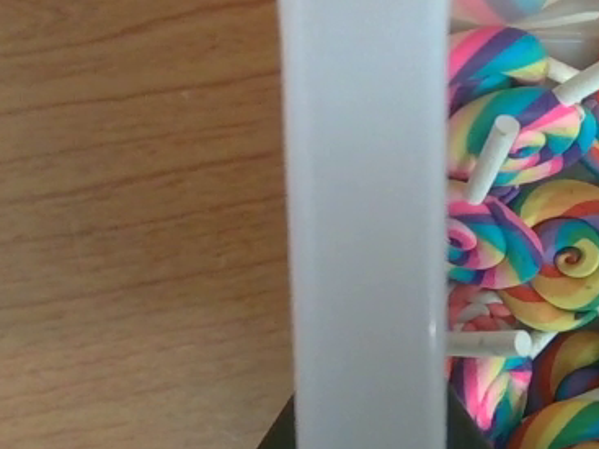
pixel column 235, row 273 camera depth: 12 centimeters
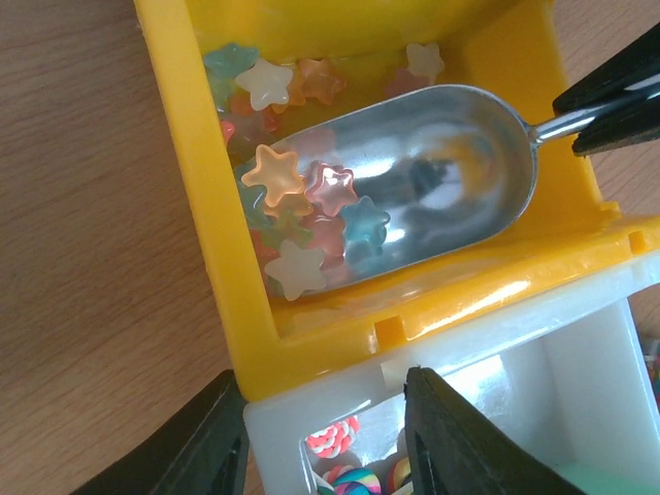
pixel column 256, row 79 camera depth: 15 centimeters
